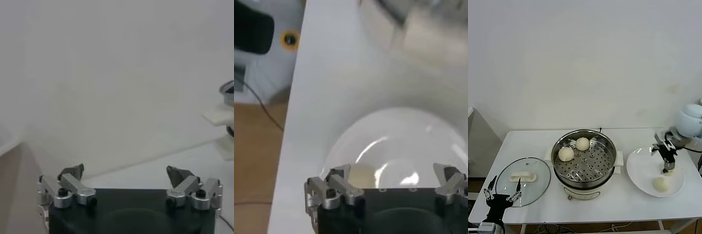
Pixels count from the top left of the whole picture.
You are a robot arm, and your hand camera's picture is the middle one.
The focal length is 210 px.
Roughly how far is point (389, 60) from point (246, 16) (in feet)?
2.427

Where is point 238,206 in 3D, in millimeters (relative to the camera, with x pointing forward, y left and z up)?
(1213, 588, -475)

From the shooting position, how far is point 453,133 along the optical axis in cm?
38.0

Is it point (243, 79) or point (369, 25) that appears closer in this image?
point (369, 25)

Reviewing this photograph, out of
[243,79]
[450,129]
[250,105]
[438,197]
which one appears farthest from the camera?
[250,105]

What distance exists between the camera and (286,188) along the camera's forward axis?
1.390 feet

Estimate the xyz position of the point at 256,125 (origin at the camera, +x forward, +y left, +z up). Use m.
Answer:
(1.202, 0.494, -0.046)

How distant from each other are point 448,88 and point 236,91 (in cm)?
88.8

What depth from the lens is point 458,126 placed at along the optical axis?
40.2cm

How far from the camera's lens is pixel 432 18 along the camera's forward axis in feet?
0.693

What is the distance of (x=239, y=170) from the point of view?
121.0 cm

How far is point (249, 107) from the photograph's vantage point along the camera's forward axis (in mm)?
1201

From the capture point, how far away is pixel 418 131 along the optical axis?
1.310 ft

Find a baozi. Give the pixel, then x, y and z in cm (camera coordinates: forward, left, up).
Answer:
(363, 175), at (40.9, -2.5, -11.4)

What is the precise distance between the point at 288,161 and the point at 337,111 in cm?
13.3

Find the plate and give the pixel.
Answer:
(400,137)

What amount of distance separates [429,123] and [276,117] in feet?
3.159

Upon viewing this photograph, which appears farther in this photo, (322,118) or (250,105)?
(250,105)

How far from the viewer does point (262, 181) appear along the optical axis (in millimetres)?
1204
